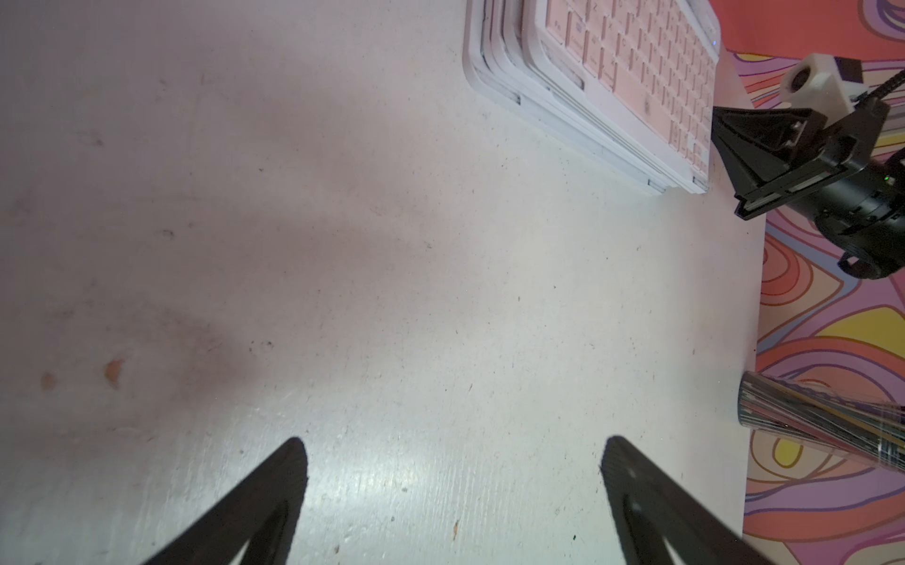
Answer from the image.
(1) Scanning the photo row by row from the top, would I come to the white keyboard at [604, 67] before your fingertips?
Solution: Yes
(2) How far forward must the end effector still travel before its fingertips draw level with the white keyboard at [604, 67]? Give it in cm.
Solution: 15.9 cm
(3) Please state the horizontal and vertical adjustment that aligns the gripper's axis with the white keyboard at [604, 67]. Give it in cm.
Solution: Right: 9.0 cm and up: 10.8 cm
